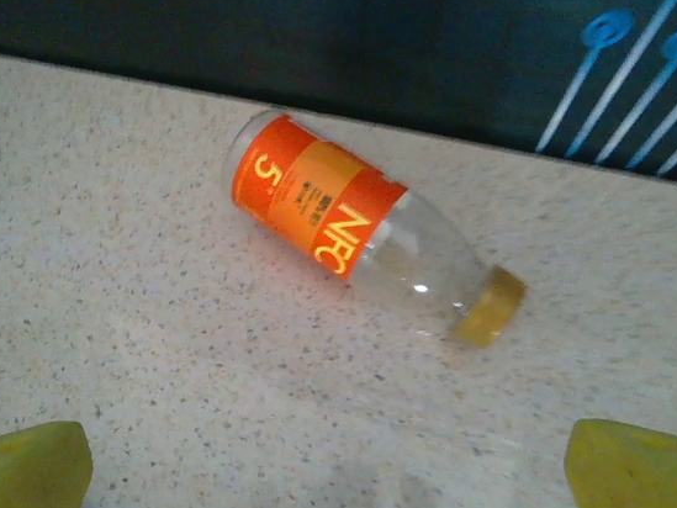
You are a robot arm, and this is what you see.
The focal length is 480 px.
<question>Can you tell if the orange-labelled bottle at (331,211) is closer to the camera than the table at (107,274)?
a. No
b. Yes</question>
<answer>b</answer>
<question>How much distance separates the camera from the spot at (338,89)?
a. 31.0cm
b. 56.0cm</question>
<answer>a</answer>
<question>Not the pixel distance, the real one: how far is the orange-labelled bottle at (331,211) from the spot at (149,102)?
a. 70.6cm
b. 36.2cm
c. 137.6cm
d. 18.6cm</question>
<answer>d</answer>
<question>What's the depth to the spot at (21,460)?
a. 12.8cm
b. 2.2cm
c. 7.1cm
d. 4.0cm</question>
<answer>c</answer>
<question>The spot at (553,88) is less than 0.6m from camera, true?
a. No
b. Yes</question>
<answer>b</answer>
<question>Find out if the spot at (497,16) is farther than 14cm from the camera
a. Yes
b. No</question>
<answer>a</answer>
